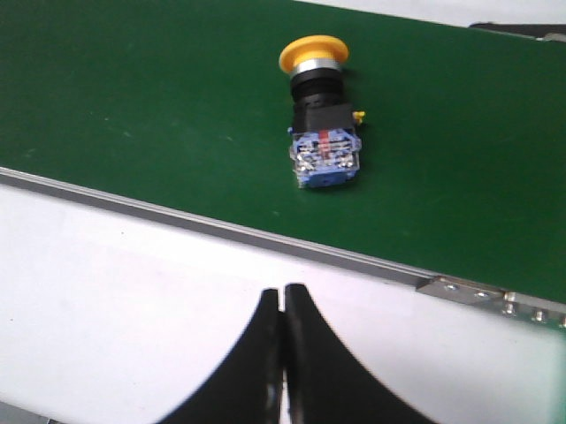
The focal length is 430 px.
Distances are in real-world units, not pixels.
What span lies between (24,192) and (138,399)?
182 mm

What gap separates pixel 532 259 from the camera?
230 mm

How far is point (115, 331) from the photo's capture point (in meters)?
0.31

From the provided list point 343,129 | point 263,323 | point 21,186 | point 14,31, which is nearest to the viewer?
point 263,323

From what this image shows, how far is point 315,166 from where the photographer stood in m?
0.23

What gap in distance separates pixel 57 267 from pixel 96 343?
0.213ft

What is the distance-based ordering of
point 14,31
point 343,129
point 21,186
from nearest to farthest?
point 343,129, point 14,31, point 21,186

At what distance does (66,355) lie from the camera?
1.009 feet

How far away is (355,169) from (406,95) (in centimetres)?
6.4

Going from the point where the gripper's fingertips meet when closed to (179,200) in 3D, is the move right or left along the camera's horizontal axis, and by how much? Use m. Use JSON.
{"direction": "left", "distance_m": 0.062}

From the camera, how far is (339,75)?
0.25 metres

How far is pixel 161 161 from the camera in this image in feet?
0.86

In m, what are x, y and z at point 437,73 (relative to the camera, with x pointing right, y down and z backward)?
(0.094, -0.076, -0.262)

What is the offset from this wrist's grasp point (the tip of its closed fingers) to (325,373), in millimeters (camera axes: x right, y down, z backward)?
(5, -3, 43)

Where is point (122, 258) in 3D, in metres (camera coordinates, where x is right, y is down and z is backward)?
(-0.116, 0.042, -0.323)

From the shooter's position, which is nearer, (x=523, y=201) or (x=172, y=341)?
(x=523, y=201)

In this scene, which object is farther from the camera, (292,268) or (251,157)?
(292,268)

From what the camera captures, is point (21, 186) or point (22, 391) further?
point (21, 186)

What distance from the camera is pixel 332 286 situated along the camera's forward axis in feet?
1.00

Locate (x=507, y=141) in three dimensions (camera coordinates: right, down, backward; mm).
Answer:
(128, -34, -248)

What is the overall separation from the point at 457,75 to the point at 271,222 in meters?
0.14

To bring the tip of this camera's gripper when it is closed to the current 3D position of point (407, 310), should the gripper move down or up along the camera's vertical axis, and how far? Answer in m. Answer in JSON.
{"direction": "down", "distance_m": 0.042}

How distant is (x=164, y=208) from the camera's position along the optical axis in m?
0.26

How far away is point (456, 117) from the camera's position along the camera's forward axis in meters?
0.25

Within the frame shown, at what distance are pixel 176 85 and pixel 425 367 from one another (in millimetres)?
242

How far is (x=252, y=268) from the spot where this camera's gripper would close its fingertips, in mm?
199

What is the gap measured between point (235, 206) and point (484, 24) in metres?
0.25
